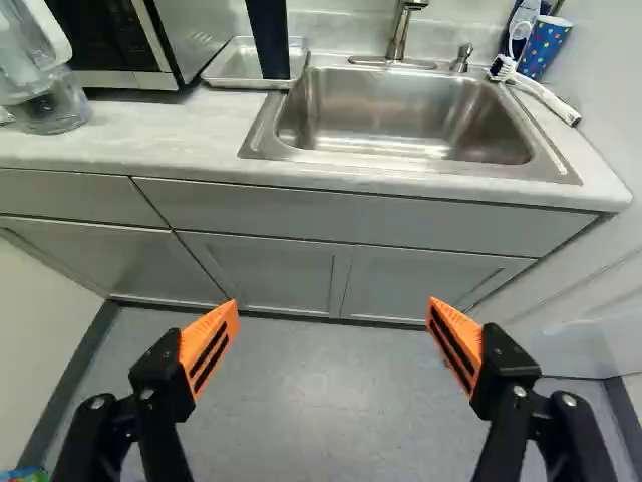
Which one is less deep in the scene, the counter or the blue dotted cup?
the counter
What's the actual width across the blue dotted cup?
approx. 0.079 metres
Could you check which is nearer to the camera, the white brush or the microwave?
the microwave
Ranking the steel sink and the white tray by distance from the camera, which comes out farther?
the steel sink
